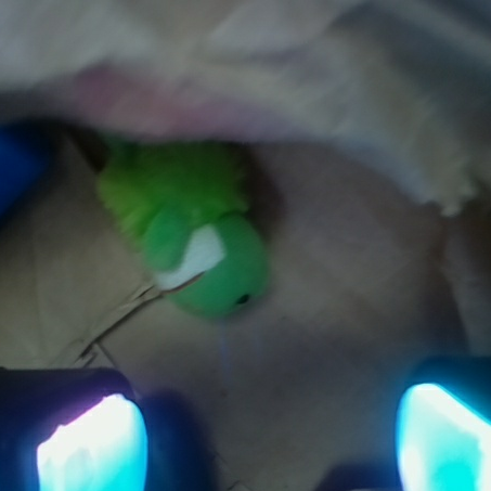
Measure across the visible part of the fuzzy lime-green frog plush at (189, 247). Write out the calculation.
Actual size ≈ 4.9 cm
Endpoints: (159, 146), (210, 317)
Size in the image = √((210 - 159)² + (317 - 146)²) = 178 px
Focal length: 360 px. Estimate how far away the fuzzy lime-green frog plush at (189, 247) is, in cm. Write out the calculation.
Distance = focal length × actual size / size in the image = 360 × 4.9 / 178 = 9.9 cm
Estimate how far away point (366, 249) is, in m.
0.124
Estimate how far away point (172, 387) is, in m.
0.129
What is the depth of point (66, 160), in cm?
12.6
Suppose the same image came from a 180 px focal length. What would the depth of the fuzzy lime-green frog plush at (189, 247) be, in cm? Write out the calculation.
Distance = focal length × actual size / size in the image = 180 × 4.9 / 178 = 5.0 cm
